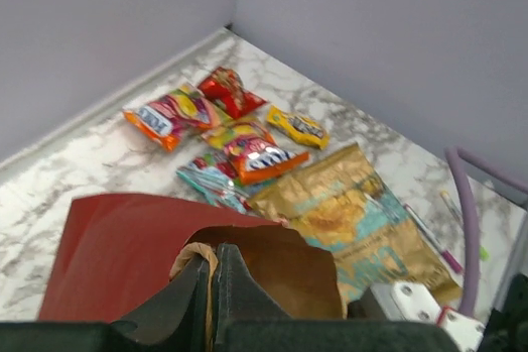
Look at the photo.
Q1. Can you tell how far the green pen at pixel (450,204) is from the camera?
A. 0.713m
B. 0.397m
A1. A

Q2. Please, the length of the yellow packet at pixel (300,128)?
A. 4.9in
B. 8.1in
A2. A

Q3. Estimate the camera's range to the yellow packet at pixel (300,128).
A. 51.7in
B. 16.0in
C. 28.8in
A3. C

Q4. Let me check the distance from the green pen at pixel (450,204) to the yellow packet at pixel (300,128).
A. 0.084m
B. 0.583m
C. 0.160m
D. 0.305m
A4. D

